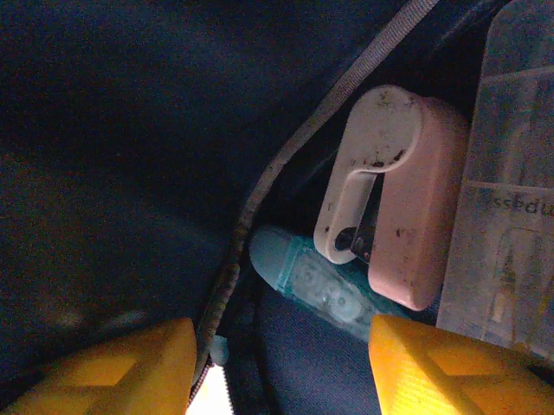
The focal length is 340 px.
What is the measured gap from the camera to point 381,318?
86 millimetres

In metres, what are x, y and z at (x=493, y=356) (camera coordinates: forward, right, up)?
(0.067, 0.043, -0.030)

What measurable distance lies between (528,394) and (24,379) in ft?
0.294

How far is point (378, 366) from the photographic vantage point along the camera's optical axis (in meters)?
0.088

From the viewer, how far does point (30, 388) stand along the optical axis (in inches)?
2.36

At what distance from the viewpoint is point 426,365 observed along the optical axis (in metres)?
0.065

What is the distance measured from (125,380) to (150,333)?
19 mm

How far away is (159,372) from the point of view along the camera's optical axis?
0.067 m

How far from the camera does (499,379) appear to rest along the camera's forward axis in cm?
6.0

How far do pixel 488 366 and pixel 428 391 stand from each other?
15 mm

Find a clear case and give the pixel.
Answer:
[511,173]

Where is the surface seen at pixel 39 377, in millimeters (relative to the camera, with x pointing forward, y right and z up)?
(63, -45, -32)

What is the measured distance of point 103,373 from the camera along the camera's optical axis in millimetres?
66

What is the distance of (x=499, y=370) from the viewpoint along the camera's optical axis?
0.207ft
